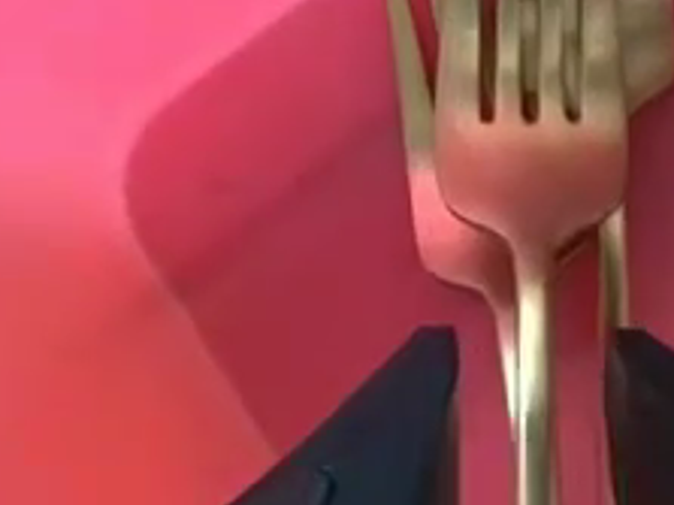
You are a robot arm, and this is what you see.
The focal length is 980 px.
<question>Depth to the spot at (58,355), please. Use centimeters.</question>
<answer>Around 14.1 centimeters.</answer>
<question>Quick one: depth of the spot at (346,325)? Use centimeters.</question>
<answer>Depth: 16.0 centimeters.</answer>
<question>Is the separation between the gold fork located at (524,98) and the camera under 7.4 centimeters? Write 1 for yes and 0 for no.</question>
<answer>0</answer>
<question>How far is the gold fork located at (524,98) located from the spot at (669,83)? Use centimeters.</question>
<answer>They're about 2.3 centimeters apart.</answer>
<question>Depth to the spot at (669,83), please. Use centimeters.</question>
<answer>Roughly 13.2 centimeters.</answer>
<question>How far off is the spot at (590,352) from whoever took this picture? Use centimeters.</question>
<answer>It's roughly 14.2 centimeters from the lens.</answer>
